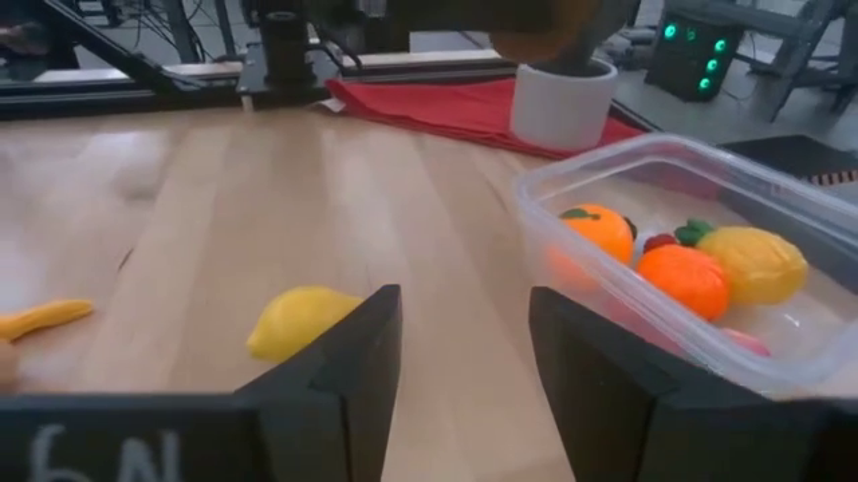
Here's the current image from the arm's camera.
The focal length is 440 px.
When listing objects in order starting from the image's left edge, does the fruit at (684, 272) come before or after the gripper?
after

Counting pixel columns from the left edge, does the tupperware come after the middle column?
yes

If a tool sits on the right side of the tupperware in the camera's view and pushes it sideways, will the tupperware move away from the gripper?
no

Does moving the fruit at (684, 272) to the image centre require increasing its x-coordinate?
no

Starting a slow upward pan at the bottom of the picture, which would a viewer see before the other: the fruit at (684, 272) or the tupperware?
the fruit

